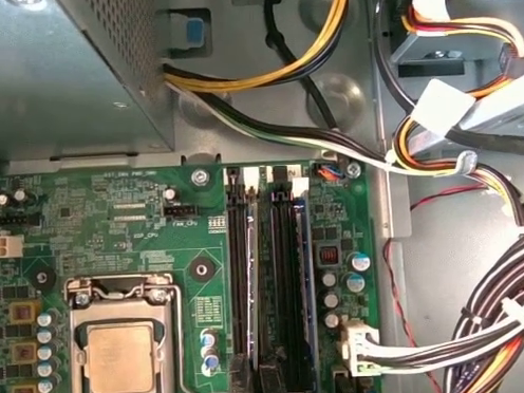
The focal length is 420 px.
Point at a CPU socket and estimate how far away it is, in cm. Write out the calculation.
Location: (118, 352)
Edges: (71, 351), (173, 345)
Span in pixels = sqrt((173 - 71)^2 + (351 - 345)^2) = 102 px
True span ≈ 4.6 cm
Distance from the camera = focal length * true span / span in pixels = 420 * 4.6 / 102 = 18.9 cm
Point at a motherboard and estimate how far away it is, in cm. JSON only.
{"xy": [143, 209], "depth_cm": 19.9}
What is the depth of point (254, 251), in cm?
17.9
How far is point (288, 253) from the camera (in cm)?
18.6
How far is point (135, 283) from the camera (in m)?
0.195
